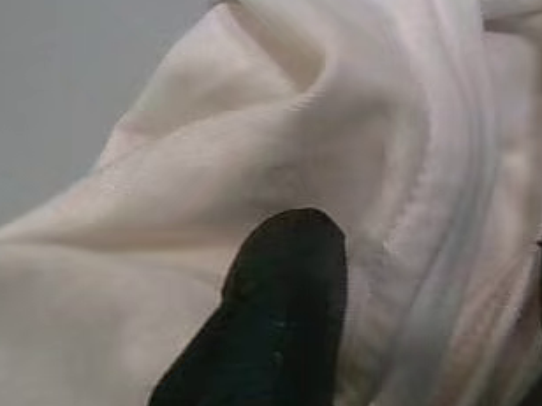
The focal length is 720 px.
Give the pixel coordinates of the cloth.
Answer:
(400,72)

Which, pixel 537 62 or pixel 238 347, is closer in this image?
pixel 238 347

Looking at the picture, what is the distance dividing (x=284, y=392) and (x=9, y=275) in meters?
0.053

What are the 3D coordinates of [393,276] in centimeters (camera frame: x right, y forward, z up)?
(1.7, 9.6, -1.0)

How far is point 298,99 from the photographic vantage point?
0.352 feet

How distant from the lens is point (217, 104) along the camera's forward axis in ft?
0.432

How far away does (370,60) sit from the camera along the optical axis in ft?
0.356

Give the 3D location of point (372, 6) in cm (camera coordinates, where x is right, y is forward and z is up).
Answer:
(1.8, 12.4, 3.4)

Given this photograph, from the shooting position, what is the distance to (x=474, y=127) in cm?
10.2

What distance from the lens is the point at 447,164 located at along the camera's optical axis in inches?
3.91

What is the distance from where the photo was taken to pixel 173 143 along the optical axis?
116 millimetres

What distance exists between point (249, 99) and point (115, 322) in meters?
0.045

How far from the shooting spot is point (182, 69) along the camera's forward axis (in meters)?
0.138

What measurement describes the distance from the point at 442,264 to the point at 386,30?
1.69 inches

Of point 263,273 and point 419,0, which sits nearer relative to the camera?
point 263,273

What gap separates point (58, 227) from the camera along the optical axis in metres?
0.111

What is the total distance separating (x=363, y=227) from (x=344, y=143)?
0.045 ft
